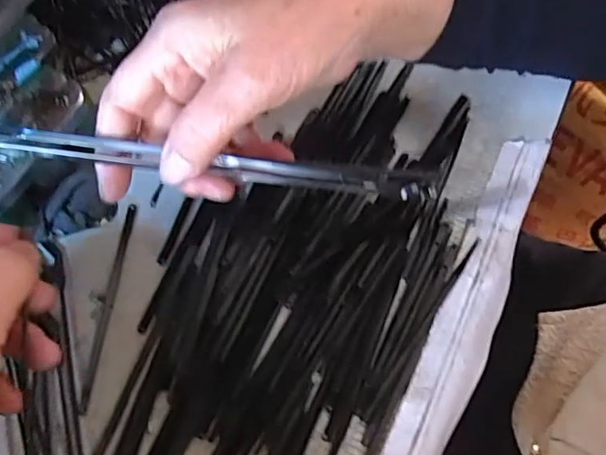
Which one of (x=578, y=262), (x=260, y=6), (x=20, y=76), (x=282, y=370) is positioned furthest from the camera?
(x=578, y=262)

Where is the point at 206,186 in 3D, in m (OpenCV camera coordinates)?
(-0.041, -0.018, 0.242)

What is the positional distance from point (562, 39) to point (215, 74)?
0.175 m

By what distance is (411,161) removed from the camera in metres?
0.290

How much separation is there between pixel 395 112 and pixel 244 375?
0.160 meters

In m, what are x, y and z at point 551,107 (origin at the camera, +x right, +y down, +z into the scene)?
(0.132, -0.064, 0.304)

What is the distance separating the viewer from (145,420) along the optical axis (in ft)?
0.768

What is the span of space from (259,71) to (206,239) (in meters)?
0.090

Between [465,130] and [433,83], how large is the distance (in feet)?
0.108

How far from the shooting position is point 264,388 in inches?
9.40

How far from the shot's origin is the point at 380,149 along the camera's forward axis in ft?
0.964

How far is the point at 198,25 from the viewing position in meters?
0.217

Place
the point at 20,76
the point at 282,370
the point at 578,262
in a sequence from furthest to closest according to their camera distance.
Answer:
1. the point at 578,262
2. the point at 20,76
3. the point at 282,370

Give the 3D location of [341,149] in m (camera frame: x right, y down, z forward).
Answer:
(0.020, -0.040, 0.294)

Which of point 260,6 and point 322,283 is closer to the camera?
point 260,6

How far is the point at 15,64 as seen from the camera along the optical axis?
0.294 metres

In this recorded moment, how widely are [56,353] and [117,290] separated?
0.055 metres

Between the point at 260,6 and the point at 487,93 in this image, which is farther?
the point at 487,93

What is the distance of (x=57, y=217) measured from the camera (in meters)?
0.276

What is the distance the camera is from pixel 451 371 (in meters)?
0.239

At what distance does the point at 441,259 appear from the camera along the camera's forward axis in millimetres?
265

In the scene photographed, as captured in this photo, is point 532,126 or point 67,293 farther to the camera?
point 532,126

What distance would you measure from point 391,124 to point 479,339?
12.1 cm
